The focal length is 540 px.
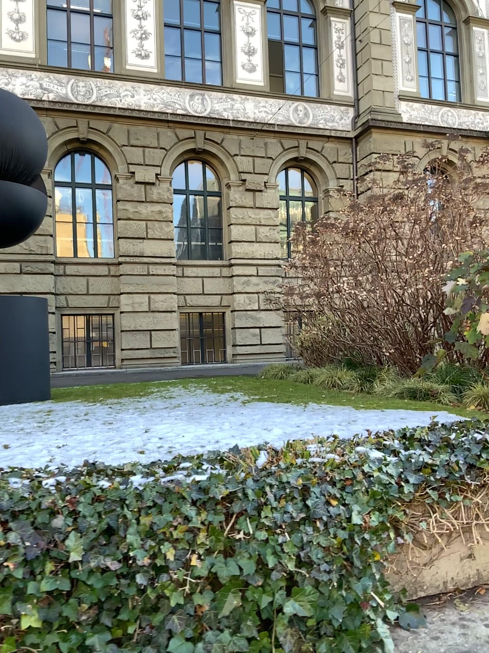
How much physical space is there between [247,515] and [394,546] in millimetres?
660

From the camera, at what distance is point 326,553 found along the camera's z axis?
1828mm

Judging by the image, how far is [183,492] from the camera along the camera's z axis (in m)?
1.91

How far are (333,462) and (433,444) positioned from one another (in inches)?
21.5

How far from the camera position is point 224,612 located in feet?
5.65

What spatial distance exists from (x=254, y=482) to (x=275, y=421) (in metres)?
2.15

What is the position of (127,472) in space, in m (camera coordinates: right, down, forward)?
(-0.43, 0.57, 2.02)

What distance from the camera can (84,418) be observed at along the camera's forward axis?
4.58 meters

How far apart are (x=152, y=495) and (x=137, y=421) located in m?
2.46

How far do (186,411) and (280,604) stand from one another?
126 inches

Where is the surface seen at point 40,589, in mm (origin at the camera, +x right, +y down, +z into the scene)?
(-590, 785, 1573)

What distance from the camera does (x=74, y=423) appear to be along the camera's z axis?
428 cm

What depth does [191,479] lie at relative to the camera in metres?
2.00

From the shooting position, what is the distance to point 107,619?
1.64 meters

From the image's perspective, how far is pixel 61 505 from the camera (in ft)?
5.71

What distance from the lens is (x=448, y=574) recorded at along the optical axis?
225 centimetres

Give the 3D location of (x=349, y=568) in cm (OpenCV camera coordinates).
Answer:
(36, 85, 184)
